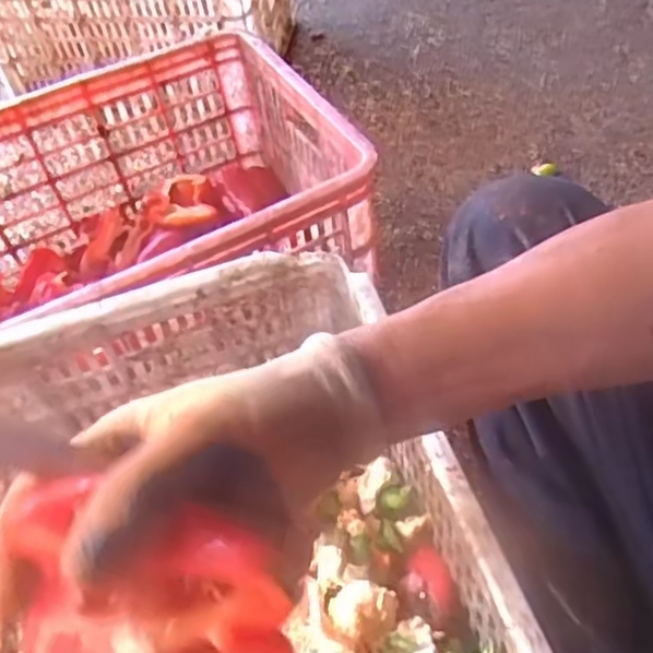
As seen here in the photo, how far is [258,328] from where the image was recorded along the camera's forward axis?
69.6 centimetres

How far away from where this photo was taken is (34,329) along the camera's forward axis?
23.07 inches

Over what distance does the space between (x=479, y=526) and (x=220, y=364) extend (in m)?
0.328

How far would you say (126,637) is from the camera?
10.56 inches

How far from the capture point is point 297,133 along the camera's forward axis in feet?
2.633

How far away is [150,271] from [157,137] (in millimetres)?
323

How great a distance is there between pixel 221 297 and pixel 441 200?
46.0 centimetres

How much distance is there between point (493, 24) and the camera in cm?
109.5

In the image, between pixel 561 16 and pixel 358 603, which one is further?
pixel 561 16

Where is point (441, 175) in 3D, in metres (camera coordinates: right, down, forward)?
(0.166, -0.218, 0.997)

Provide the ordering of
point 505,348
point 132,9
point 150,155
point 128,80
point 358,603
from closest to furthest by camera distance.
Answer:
point 505,348 → point 358,603 → point 128,80 → point 150,155 → point 132,9

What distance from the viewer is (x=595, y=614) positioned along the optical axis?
48.5 cm

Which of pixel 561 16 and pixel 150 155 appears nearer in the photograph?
pixel 150 155

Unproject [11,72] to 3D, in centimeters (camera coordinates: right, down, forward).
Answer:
(-49.5, -40.2, 111.1)

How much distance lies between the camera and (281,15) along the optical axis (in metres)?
1.077

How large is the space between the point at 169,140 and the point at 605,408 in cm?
65.7

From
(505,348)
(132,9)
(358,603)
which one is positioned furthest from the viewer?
(132,9)

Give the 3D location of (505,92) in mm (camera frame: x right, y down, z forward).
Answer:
(270, -354, 1031)

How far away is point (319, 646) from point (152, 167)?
1.999 ft

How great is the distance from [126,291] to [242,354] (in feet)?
0.472

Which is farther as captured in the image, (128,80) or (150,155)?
(150,155)

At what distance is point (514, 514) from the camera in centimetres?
48.2

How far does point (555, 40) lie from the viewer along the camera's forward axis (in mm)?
1049
